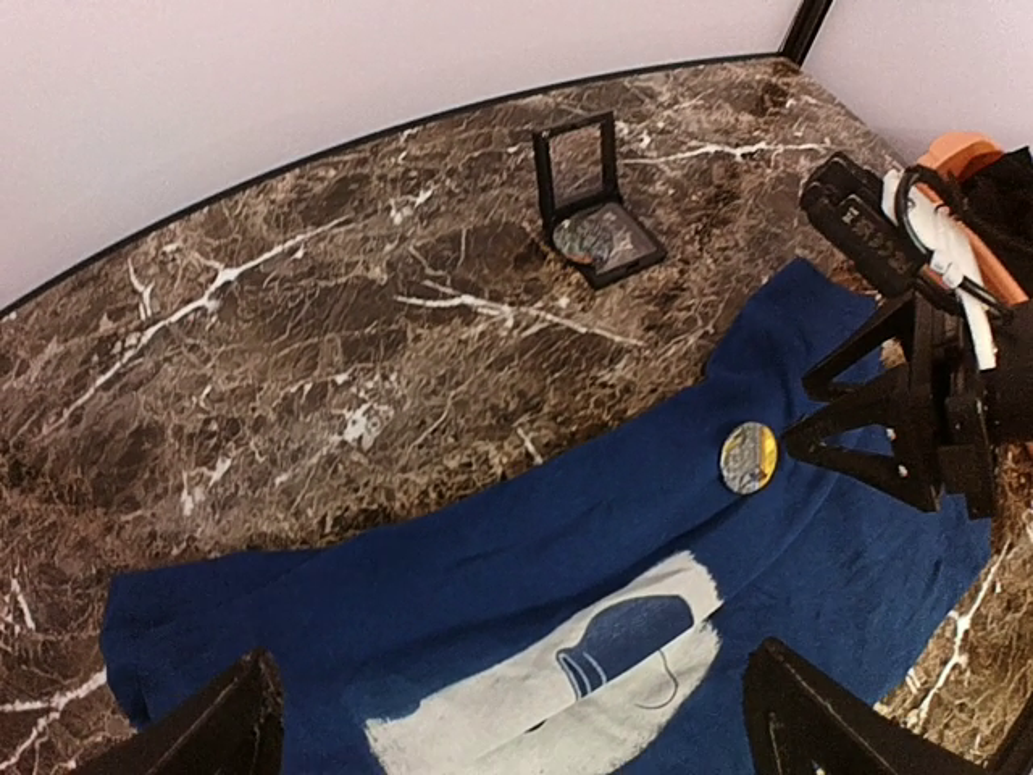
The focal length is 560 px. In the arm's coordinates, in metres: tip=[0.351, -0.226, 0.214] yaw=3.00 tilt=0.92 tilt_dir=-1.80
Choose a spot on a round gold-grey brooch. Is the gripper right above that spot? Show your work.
Round gold-grey brooch: at (751, 444)
Going straight down, the gripper lands at: (480, 675)
Error right in the picture ≈ 0.162 m
Error up in the picture ≈ 0.120 m
Picture right, in the arm's axes = (cos(yaw), sin(yaw)) = (cos(3.00), sin(3.00)) = (-0.990, 0.141)
Picture up, in the arm's axes = (-sin(yaw), cos(yaw)) = (-0.141, -0.990)
Move = error right * picture right + error up * picture up = 0.162 * (-0.990, 0.141) + 0.120 * (-0.141, -0.990) = (-0.177, -0.096) m
Target = tip + move = (0.351, -0.226) + (-0.177, -0.096) = (0.174, -0.322) m
Distance to move = sqrt((-0.177)^2 + (-0.096)^2) = 0.201 m
Lined up (within 0.02 m)? 0.201 >= 0.02, so no
